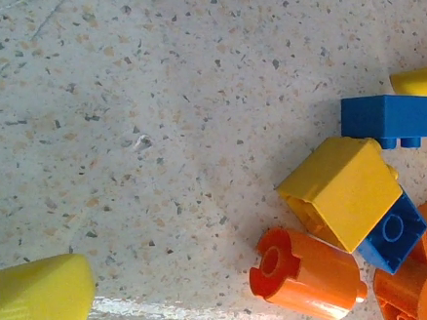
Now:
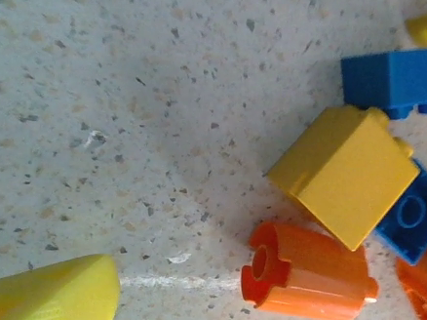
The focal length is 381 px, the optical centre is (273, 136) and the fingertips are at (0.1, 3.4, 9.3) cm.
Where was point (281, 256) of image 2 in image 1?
[294, 253]
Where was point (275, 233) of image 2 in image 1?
[287, 235]
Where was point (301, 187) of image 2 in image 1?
[315, 194]
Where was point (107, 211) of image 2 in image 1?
[143, 206]
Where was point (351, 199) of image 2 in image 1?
[352, 208]
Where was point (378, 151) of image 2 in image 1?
[374, 172]
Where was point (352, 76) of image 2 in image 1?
[350, 113]
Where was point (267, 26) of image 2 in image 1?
[288, 67]
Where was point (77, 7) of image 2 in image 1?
[145, 32]
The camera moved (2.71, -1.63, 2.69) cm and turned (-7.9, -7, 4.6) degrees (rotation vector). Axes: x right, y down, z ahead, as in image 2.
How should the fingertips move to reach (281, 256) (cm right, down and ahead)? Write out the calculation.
Same point in image 1: (294, 253)
Lens distortion: small
Without the rotation = (294, 253) rotated by (7.9, 7, -4.6) degrees = (347, 195)
Parallax in x = 347 - 281 = 66 px
Pixels from centre = 347 - 273 = 74 px
Depth = (focal length * move right - pixels from centre * move ahead) / parallax = (381 * 2.71 - 74 * 2.69) / 66 = (1032.51 - 199.06) / 66 = 833.45 / 66 = 12.6 cm
Right of the camera = (x - centre x) * depth / focal length = (281 - 273) * 12.6 / 381 = 0.3 cm
Down from the camera = (y - centre y) * depth / focal length = (256 - 136) * 12.6 / 381 = 4.0 cm
From the fingertips = (right, down, depth) - fingertips = (0.3, 4.0, 12.6) - (0.1, 3.4, 9.3) = (0.2, 0.6, 3.3) cm
If I closed now, would that point be between the fingertips? no
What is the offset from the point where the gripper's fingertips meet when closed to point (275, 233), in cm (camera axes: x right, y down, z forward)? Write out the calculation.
Same point in image 1: (287, 235)
Lens distortion: small
Without the rotation = (287, 235) rotated by (7.9, 7, -4.6) degrees = (339, 178)
Parallax in x = 339 - 275 = 64 px
Pixels from centre = 339 - 273 = 66 px
Depth = (focal length * move right - pixels from centre * move ahead) / parallax = (381 * 2.71 - 66 * 2.69) / 64 = (1032.51 - 177.54) / 64 = 854.97 / 64 = 13.4 cm
Right of the camera = (x - centre x) * depth / focal length = (275 - 273) * 13.4 / 381 = 0.1 cm
Down from the camera = (y - centre y) * depth / focal length = (233 - 136) * 13.4 / 381 = 3.4 cm
From the fingertips = (right, down, depth) - fingertips = (0.1, 3.4, 13.4) - (0.1, 3.4, 9.3) = (0.0, 0.0, 4.1) cm
If I closed now, would that point be between the fingertips? no
